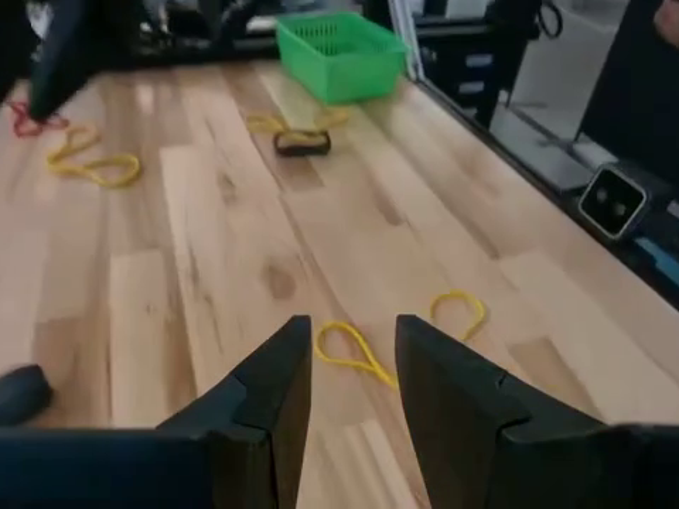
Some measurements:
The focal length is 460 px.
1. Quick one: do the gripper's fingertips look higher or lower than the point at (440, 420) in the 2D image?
higher
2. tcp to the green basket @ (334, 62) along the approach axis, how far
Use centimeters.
42.0 centimeters
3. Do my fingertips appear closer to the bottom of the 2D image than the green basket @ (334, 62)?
yes
